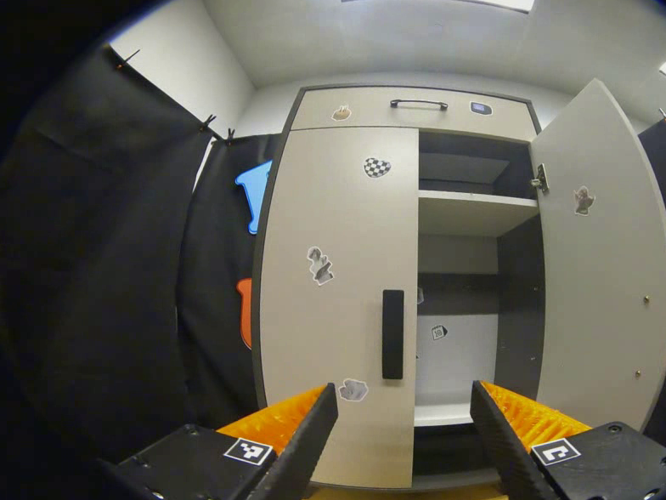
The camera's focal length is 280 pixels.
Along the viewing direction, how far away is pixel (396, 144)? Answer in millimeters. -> Around 432mm
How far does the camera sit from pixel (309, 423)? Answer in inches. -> Around 3.9in
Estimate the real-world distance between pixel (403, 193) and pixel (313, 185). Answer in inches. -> Around 5.8in
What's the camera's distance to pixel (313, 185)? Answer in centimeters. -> Around 43.8cm
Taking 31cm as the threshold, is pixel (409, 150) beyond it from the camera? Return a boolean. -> True
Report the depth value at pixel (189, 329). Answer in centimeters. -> Around 84.3cm
